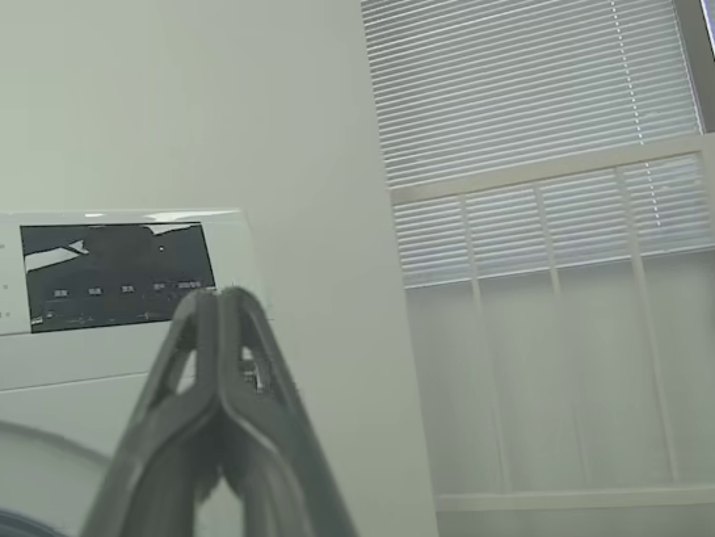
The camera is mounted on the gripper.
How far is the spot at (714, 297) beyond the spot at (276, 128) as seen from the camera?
0.56 metres.

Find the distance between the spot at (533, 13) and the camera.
1.83 metres.

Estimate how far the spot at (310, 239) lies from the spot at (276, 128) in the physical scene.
0.22 metres.

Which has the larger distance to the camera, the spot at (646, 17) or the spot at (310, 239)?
The spot at (646, 17).

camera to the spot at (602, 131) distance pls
1.81 metres.

